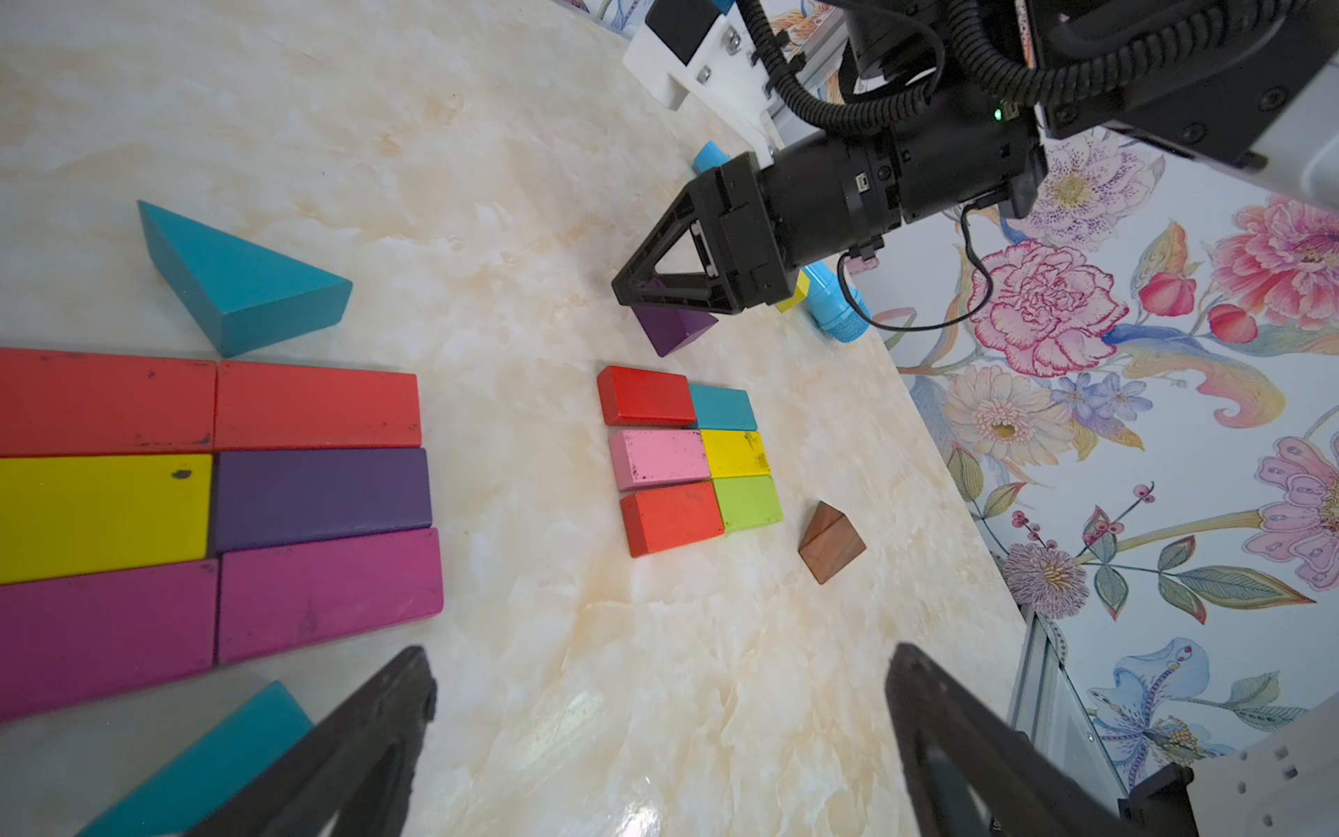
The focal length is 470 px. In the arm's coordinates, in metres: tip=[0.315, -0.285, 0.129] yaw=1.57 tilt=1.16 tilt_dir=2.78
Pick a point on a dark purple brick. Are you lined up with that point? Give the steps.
Dark purple brick: at (286, 495)
Where the gripper would land if it went straight down: (461, 695)
Offset right in the picture ≈ -0.073 m
Offset up in the picture ≈ 0.051 m
Picture right, in the arm's axes = (cos(yaw), sin(yaw)) = (cos(1.57), sin(1.57)) = (0.001, 1.000)
Picture up, in the arm's axes = (-sin(yaw), cos(yaw)) = (-1.000, 0.001)
Move = offset right × picture right + offset up × picture up = -0.073 × (0.001, 1.000) + 0.051 × (-1.000, 0.001) = (-0.051, -0.073) m
Goal = tip + move = (0.315, -0.285) + (-0.051, -0.073) = (0.264, -0.358) m
Length of the move = √((-0.051)² + (-0.073)²) = 0.089 m
Lined up (within 0.02 m)? 0.089 ≥ 0.02, so no
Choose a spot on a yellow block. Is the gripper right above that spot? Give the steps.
Yellow block: at (104, 524)
Where the gripper would land if it went straight down: (461, 695)
Offset right in the picture ≈ -0.107 m
Offset up in the picture ≈ 0.034 m
Picture right, in the arm's axes = (cos(yaw), sin(yaw)) = (cos(1.57), sin(1.57)) = (0.001, 1.000)
Picture up, in the arm's axes = (-sin(yaw), cos(yaw)) = (-1.000, 0.001)
Move = offset right × picture right + offset up × picture up = -0.107 × (0.001, 1.000) + 0.034 × (-1.000, 0.001) = (-0.034, -0.107) m
Goal = tip + move = (0.315, -0.285) + (-0.034, -0.107) = (0.281, -0.392) m
Length of the move = √((-0.034)² + (-0.107)²) = 0.112 m
Lined up (within 0.02 m)? 0.112 ≥ 0.02, so no
